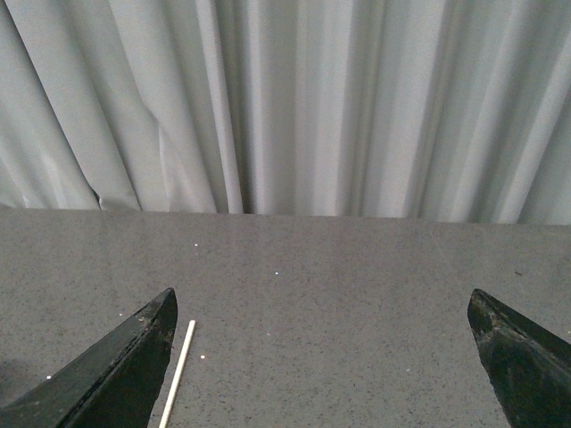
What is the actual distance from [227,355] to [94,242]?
1.173ft

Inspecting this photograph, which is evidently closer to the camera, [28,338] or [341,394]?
[341,394]

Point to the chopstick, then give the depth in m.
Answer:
(177, 375), 0.390 m

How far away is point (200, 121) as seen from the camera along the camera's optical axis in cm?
63.8

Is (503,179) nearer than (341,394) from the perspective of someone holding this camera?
No

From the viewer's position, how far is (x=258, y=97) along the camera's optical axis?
0.596m

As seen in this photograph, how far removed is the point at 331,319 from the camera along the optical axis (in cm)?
47.0

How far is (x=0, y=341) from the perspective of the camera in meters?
0.439

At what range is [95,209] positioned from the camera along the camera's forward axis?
0.723 metres

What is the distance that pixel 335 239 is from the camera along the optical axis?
634 mm

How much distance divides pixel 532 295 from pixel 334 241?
0.304 metres

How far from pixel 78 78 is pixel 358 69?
45.3 cm

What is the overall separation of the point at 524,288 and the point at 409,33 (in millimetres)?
424

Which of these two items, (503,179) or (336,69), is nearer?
(336,69)

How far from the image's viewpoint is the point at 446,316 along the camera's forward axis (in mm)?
474

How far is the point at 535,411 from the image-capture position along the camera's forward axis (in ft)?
0.249

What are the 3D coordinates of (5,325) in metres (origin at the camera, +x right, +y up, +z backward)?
(-0.368, -0.141, -0.463)

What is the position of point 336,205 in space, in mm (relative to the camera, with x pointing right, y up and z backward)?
(100, 25, -702)
